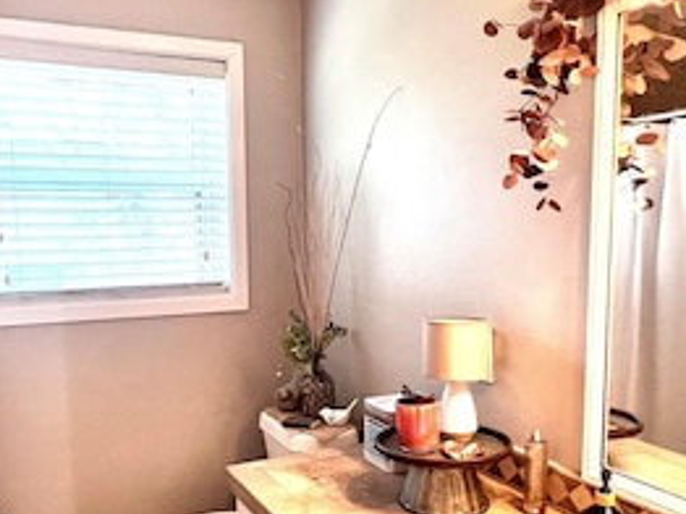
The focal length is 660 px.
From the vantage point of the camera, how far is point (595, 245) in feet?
4.75

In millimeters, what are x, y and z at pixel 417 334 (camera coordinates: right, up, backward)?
(225, -247, -2041)

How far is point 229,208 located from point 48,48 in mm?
807

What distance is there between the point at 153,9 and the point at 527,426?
1.86 meters

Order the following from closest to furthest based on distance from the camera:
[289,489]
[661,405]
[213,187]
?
[661,405] → [289,489] → [213,187]

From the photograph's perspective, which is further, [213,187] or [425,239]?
[213,187]

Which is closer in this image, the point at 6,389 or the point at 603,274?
the point at 603,274

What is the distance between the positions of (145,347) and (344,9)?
4.56 feet

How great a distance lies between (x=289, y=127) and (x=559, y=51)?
1332 mm

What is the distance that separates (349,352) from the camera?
241 cm

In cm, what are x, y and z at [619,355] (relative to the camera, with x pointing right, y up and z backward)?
(58, -21, -141)

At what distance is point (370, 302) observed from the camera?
228 cm

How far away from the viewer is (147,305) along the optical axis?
2.40 m

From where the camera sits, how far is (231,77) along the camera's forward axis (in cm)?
251

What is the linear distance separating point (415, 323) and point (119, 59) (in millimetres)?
1374

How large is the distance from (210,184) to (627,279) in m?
1.58

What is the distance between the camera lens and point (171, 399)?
2448 mm

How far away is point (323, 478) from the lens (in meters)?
1.73

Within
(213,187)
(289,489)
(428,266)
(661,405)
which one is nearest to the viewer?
(661,405)

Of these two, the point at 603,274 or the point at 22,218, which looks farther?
the point at 22,218

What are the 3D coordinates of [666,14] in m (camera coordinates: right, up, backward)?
(0.62, 0.46, -1.36)

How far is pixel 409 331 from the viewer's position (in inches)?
81.7

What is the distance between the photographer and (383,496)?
5.29 ft
